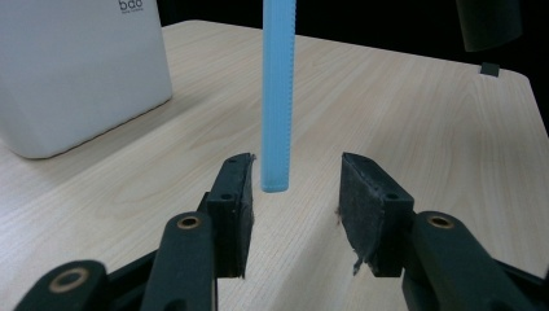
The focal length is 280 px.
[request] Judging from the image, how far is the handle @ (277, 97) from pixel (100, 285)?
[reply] The direct distance between the handle @ (277, 97) and pixel (100, 285) works out to 77 millimeters.
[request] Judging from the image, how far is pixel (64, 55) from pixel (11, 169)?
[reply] The direct distance between pixel (64, 55) and pixel (11, 169) works out to 95 millimeters.
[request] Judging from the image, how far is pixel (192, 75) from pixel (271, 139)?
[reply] The direct distance between pixel (192, 75) and pixel (271, 139) works out to 280 millimeters.
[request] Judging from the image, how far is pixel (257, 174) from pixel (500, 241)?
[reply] The direct distance between pixel (257, 174) and pixel (500, 241) works out to 156 millimeters.
